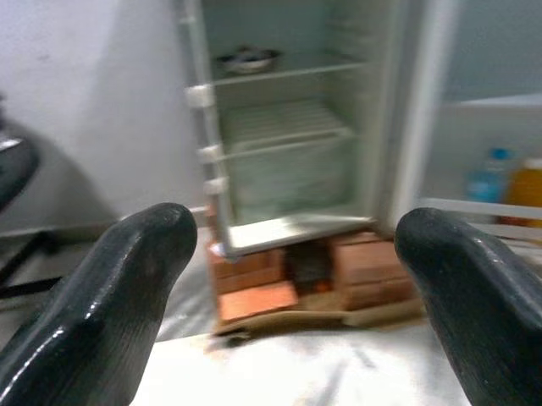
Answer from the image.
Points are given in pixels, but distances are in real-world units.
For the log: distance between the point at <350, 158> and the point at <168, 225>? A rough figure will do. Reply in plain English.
Going straight from the point at <350, 158> to the point at <168, 225> covers 89 cm.
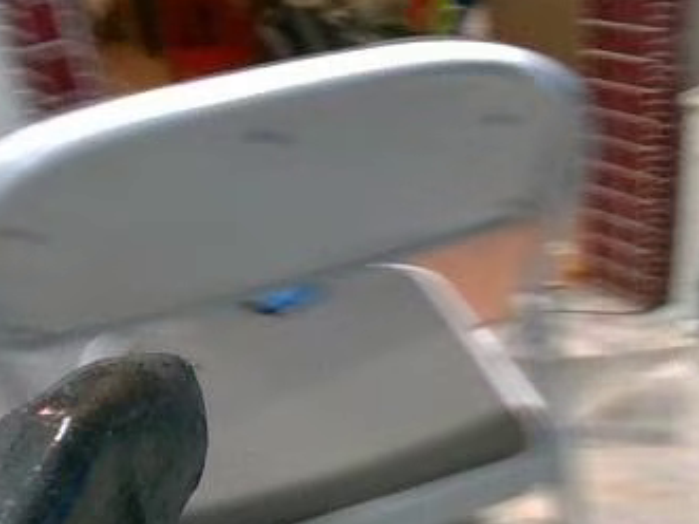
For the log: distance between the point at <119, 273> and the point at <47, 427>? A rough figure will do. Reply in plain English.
Going straight from the point at <119, 273> to the point at <47, 427> covers 48 cm.
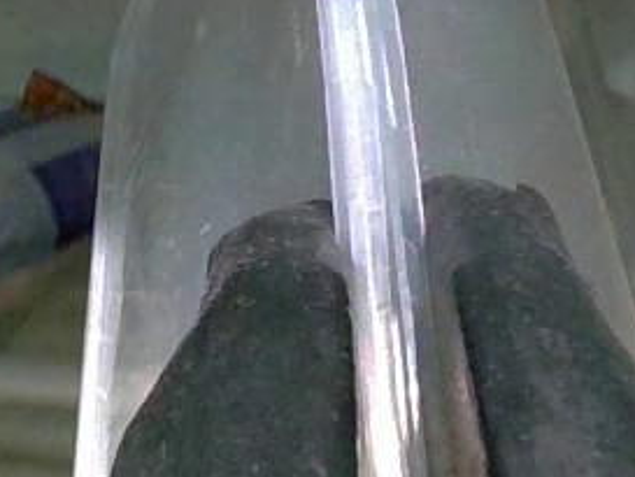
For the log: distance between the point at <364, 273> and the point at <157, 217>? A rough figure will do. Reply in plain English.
Going straight from the point at <364, 273> to the point at <157, 217> covers 13 cm.
